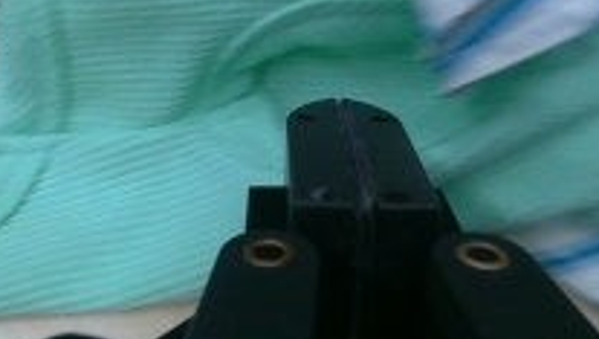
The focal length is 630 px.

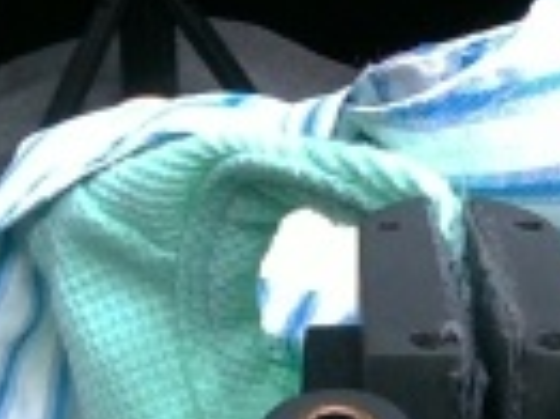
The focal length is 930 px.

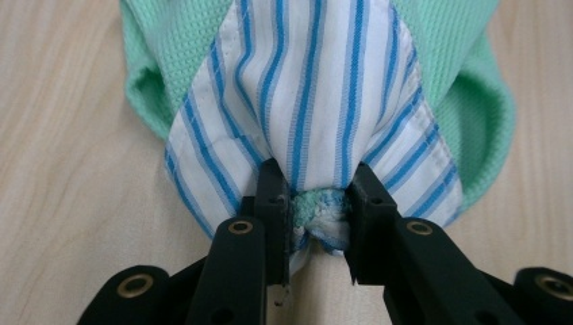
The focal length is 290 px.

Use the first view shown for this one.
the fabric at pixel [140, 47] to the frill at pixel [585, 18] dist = 4 inches
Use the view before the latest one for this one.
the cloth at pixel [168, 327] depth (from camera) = 6 inches
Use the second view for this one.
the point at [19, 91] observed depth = 77 inches
